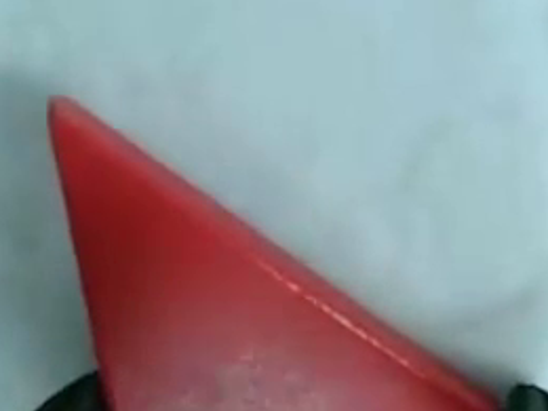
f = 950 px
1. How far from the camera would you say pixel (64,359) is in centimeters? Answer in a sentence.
The camera depth at pixel (64,359) is 13 cm.
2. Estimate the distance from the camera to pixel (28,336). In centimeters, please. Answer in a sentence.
Seen from the camera, pixel (28,336) lies at a depth of 13 cm.
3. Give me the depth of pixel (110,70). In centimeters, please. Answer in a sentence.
Looking through the camera, pixel (110,70) is about 12 cm away.
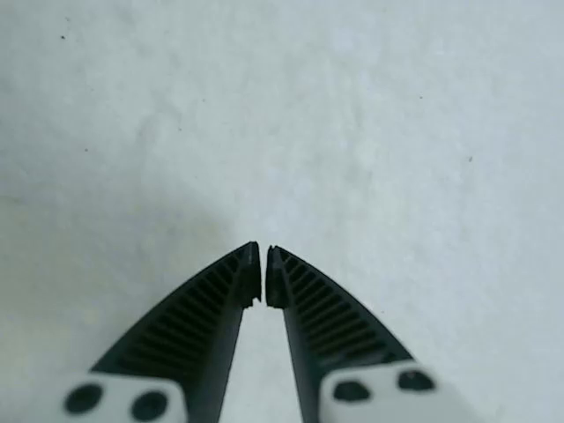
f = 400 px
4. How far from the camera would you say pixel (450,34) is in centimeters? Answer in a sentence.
The camera depth at pixel (450,34) is 16 cm.
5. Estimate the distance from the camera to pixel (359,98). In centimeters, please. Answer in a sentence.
Seen from the camera, pixel (359,98) lies at a depth of 15 cm.
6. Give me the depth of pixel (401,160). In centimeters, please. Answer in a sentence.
Looking through the camera, pixel (401,160) is about 16 cm away.
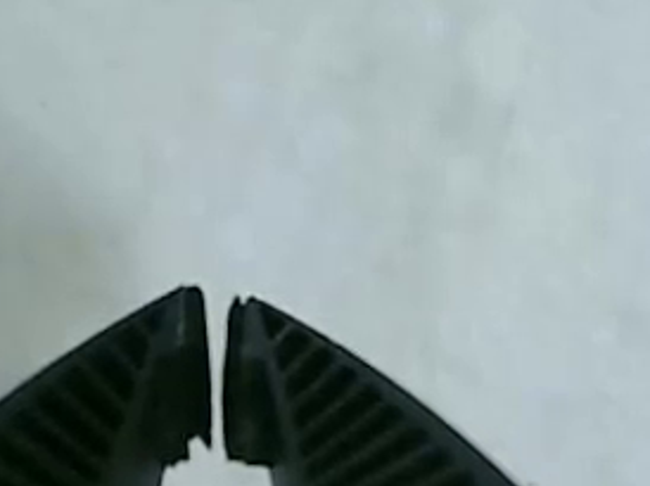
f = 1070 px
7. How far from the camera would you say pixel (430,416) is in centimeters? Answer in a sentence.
The camera depth at pixel (430,416) is 11 cm.
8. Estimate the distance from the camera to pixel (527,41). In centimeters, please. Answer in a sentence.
Seen from the camera, pixel (527,41) lies at a depth of 16 cm.
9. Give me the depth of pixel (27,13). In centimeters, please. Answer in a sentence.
Looking through the camera, pixel (27,13) is about 14 cm away.
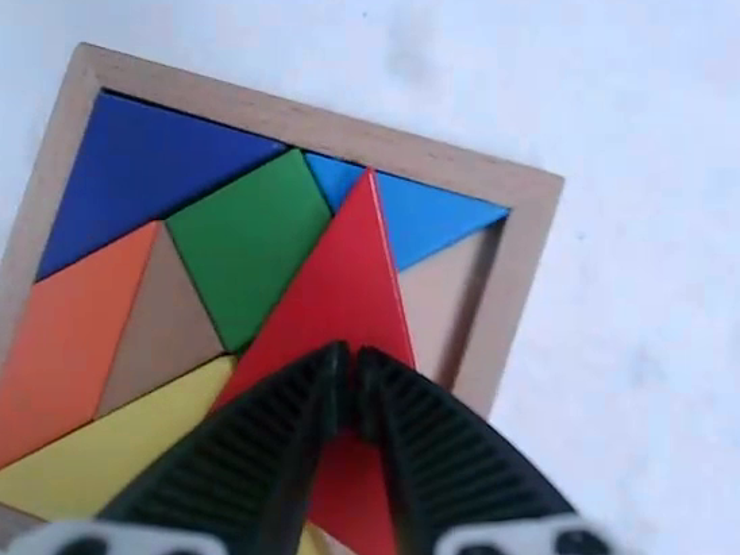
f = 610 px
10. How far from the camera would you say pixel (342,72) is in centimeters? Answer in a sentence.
The camera depth at pixel (342,72) is 14 cm.
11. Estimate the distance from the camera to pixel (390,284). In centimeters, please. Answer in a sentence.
Seen from the camera, pixel (390,284) lies at a depth of 14 cm.
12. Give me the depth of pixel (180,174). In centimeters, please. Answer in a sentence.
Looking through the camera, pixel (180,174) is about 15 cm away.
